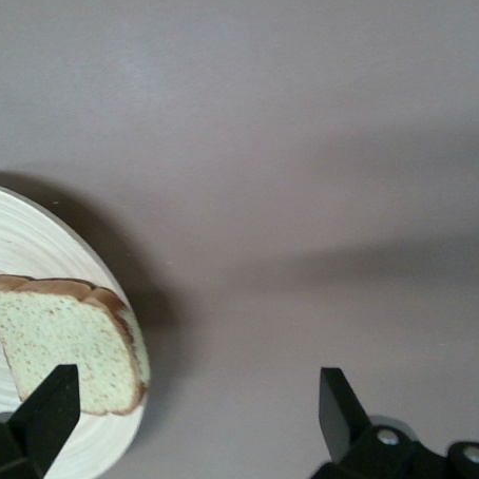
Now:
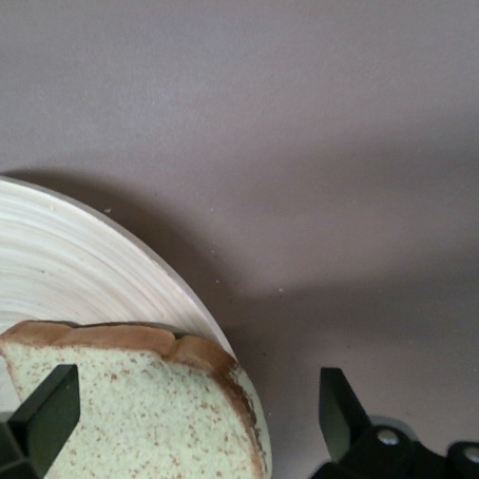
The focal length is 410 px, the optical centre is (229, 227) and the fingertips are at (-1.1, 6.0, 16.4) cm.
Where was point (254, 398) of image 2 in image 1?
[135, 328]
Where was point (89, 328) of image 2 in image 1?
[39, 281]
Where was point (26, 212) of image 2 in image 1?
out of view
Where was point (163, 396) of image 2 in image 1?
[79, 324]
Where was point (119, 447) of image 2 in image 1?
[56, 359]
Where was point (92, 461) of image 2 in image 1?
[40, 368]
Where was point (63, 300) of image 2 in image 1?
[23, 261]
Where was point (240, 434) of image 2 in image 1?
[123, 348]
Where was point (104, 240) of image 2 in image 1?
[46, 225]
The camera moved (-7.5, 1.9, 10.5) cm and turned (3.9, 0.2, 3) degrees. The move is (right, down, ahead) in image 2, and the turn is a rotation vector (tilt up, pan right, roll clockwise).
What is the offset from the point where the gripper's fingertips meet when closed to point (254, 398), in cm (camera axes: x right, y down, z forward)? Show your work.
Same point in image 1: (135, 328)
Lens distortion: small
Corrected for the turn = (135, 328) rotated by (-3.9, -0.2, -3) degrees = (138, 363)
Shift in x = 138 - 254 = -116 px
Pixels from centre = 138 - 229 = -91 px
Depth = (focal length × move right - pixels from centre × move ahead) / shift = (410 × (-7.5) - (-91) × 10.5) / (-116) = (-3075 - (-955.5)) / (-116) = -2119.5 / (-116) = 18.3 cm
Right of the camera = (x - centre x) × depth / focal length = (254 - 229) × 18.3 / 410 = 1.1 cm
Down from the camera = (y - centre y) × depth / focal length = (398 - 227) × 18.3 / 410 = 7.6 cm
Offset = (right, down, depth) - fingertips = (1.1, 7.6, 18.3) - (-1.1, 6.0, 16.4) = (2.2, 1.6, 1.9) cm
Would closing now pinch that exact spot? no
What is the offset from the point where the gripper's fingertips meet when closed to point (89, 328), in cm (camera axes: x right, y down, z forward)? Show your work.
Same point in image 1: (39, 281)
Lens distortion: small
Corrected for the turn = (39, 281) rotated by (-3.9, -0.2, -3) degrees = (39, 320)
Shift in x = 39 - 89 = -50 px
Pixels from centre = 39 - 229 = -190 px
Depth = (focal length × move right - pixels from centre × move ahead) / shift = (410 × (-7.5) - (-190) × 10.5) / (-50) = (-3075 - (-1995)) / (-50) = -1080 / (-50) = 21.6 cm
Right of the camera = (x - centre x) × depth / focal length = (89 - 229) × 21.6 / 410 = -7.4 cm
Down from the camera = (y - centre y) × depth / focal length = (328 - 227) × 21.6 / 410 = 5.3 cm
Offset = (right, down, depth) - fingertips = (-7.4, 5.3, 21.6) - (-1.1, 6.0, 16.4) = (-6.3, -0.7, 5.2) cm
Would closing now pinch that exact spot? no
